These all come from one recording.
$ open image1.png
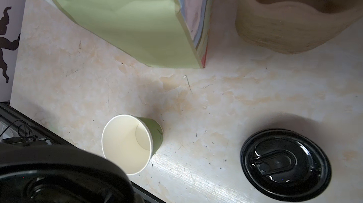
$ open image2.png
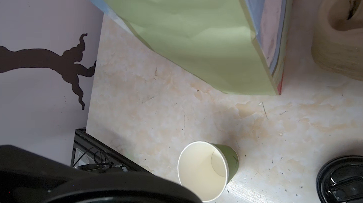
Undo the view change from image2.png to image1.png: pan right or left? Left.
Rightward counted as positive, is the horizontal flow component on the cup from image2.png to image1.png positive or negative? Negative.
